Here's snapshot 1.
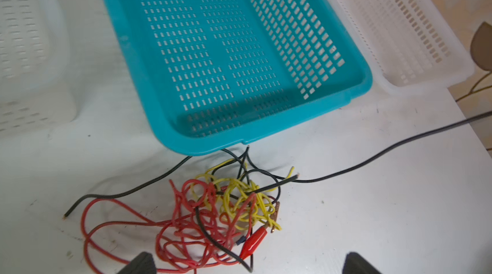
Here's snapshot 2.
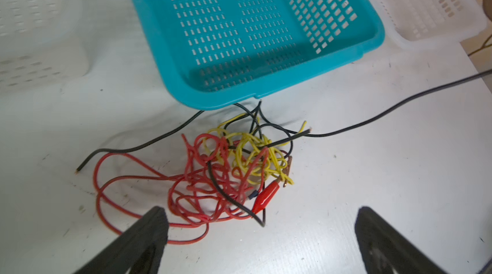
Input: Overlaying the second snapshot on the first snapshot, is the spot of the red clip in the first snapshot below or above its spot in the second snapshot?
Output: below
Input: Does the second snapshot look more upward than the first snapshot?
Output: no
